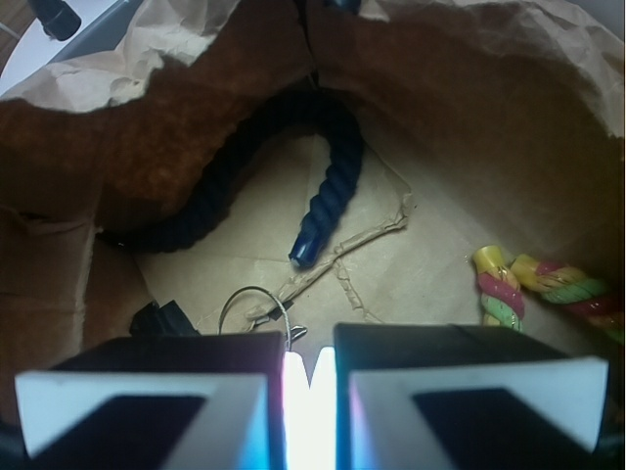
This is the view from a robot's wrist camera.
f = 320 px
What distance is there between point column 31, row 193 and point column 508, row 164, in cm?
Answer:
That's roughly 18.9 centimeters.
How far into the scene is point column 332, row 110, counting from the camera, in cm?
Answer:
17.8 centimeters, roughly.
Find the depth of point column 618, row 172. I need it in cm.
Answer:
9.4 centimeters from the camera.
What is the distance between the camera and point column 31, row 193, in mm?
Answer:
Depth: 100 millimeters.
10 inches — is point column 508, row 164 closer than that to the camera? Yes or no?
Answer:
Yes
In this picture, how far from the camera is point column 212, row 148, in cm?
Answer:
About 18.3 centimeters from the camera.
